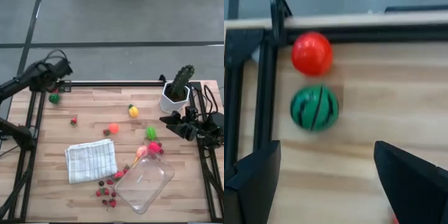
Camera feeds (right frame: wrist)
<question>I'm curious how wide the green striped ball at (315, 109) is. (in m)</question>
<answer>0.058</answer>
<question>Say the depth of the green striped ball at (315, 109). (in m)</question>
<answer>0.235</answer>
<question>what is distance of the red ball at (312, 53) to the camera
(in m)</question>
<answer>0.253</answer>
